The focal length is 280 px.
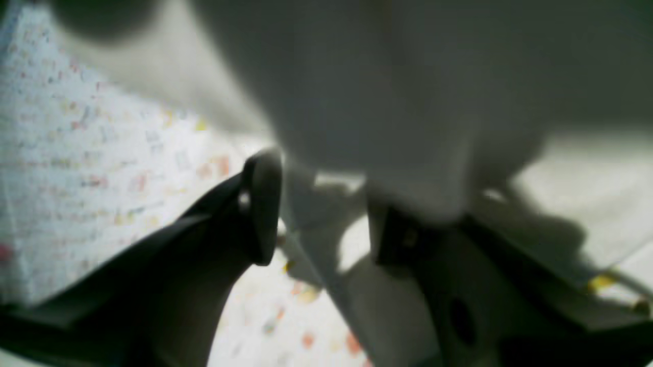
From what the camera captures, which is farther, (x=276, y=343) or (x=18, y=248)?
(x=18, y=248)

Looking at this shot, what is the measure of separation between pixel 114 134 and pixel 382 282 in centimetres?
24.0

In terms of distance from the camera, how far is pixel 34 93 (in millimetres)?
294

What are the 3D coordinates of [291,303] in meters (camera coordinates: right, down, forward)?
(-0.022, 0.063, 0.148)

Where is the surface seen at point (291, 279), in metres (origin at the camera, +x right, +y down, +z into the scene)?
(-0.022, 0.049, 0.147)

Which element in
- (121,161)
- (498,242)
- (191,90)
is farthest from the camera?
(121,161)

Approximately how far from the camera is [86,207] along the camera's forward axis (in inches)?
10.52

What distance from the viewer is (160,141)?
0.191 m

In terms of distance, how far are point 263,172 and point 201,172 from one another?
98mm

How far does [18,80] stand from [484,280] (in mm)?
494

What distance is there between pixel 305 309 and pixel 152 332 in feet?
0.320

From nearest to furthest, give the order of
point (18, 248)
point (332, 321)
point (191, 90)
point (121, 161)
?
1. point (332, 321)
2. point (191, 90)
3. point (121, 161)
4. point (18, 248)

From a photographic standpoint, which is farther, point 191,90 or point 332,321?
point 191,90

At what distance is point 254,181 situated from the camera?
8.7cm

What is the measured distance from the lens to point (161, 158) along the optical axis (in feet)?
0.634

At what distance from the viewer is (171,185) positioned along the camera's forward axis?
0.193 metres

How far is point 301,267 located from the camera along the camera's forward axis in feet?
0.465

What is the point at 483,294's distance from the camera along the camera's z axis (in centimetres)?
6.2

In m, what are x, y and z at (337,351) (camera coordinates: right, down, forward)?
(0.003, 0.080, 0.134)

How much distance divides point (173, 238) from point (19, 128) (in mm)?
447

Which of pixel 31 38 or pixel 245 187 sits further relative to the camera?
pixel 31 38

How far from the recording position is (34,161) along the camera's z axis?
0.323 metres

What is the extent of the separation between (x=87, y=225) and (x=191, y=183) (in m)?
0.182
